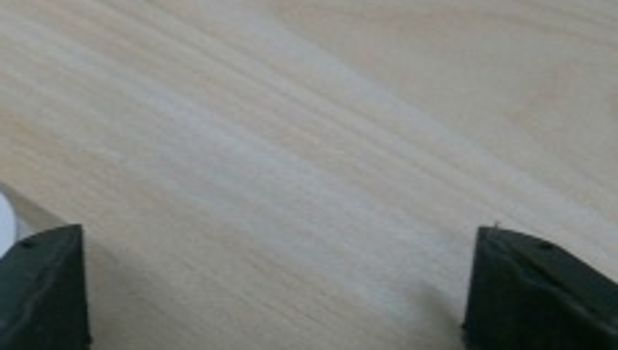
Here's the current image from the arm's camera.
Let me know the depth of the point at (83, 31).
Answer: I'd estimate 13.1 cm.
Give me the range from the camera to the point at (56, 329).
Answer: It's about 7.2 cm away.
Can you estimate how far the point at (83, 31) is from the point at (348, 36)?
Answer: Somewhere around 6.0 cm.
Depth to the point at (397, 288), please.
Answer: Around 11.1 cm.
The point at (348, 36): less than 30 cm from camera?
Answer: yes
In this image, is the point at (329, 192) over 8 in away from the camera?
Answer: no
